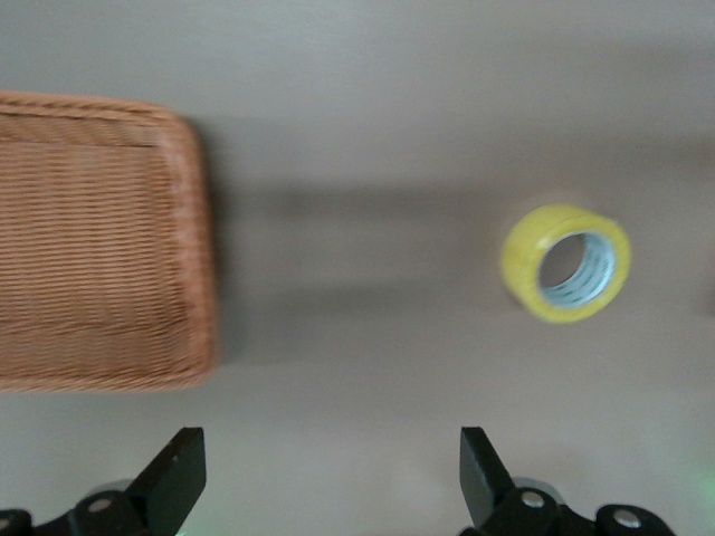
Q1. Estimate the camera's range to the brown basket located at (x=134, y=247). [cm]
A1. 39.1 cm

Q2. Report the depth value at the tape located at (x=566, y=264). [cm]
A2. 45.0 cm

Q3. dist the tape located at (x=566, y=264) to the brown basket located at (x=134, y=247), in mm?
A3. 425 mm

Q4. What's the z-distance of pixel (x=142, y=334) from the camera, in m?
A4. 0.414 m

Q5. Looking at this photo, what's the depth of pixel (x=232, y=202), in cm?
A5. 38.6 cm

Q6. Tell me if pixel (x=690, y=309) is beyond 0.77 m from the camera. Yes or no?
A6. no

